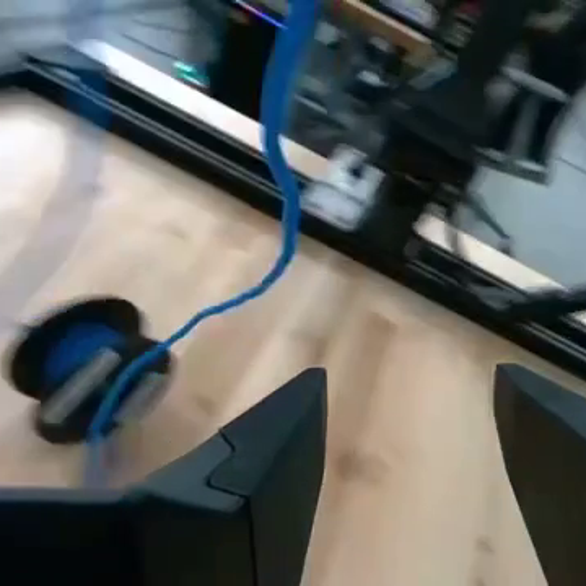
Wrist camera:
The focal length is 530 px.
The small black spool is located 18.6 cm from the end effector's fingertips.
